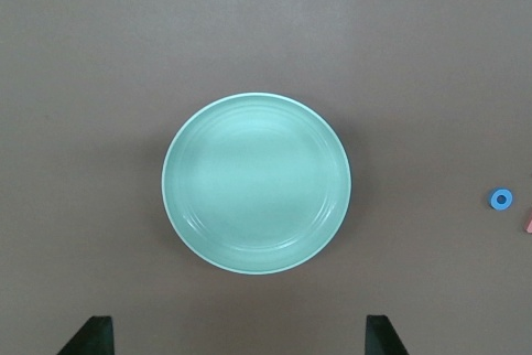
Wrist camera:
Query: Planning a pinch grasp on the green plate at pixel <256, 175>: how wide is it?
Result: ~7.8 in
